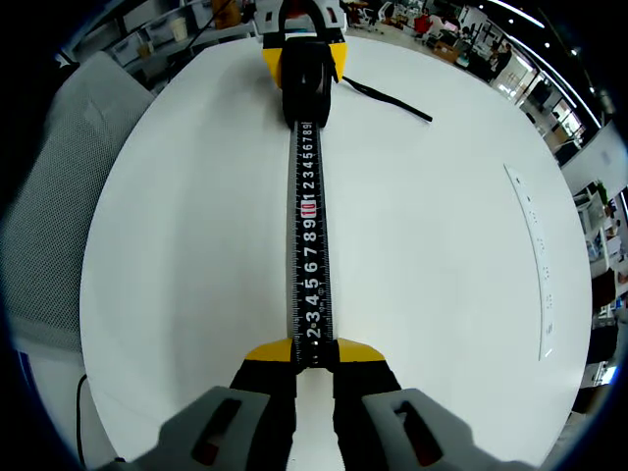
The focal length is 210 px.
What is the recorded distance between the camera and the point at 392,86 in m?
0.227

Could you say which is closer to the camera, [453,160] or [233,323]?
[233,323]

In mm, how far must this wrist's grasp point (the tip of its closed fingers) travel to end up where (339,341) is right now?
29

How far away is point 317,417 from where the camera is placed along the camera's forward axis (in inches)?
4.15

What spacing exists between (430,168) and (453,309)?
0.443 ft

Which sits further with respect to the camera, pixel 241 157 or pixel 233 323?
pixel 241 157

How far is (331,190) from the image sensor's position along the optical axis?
0.158 meters

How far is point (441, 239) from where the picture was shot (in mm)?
152

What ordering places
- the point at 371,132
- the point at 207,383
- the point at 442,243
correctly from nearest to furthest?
the point at 207,383 < the point at 442,243 < the point at 371,132

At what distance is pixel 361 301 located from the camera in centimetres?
13.3

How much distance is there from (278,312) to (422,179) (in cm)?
16.8

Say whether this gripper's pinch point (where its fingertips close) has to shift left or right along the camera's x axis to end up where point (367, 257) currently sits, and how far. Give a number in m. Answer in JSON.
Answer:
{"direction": "right", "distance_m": 0.031}

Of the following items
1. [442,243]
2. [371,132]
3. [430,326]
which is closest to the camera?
[430,326]

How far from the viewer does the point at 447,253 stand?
149 mm

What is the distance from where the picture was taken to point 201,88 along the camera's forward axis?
0.683 feet

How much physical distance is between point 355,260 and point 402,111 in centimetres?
20.4

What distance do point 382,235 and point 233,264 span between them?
109mm

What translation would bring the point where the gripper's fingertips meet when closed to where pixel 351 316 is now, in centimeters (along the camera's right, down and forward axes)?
(1.8, -1.4, 0.5)

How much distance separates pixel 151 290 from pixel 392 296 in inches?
7.24

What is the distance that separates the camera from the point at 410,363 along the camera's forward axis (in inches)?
4.75

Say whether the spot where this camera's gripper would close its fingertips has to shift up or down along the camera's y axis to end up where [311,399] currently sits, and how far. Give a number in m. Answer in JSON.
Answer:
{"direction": "down", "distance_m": 0.043}

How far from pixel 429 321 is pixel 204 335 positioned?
0.162m

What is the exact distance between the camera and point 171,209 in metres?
0.145

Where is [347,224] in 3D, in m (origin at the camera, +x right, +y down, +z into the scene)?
(0.022, -0.014, 0.150)

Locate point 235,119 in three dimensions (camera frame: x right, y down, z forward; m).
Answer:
(-0.089, -0.134, 0.182)

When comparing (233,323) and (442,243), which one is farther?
(442,243)

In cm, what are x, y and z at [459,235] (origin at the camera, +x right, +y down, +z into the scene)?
(12.8, -0.8, 15.6)
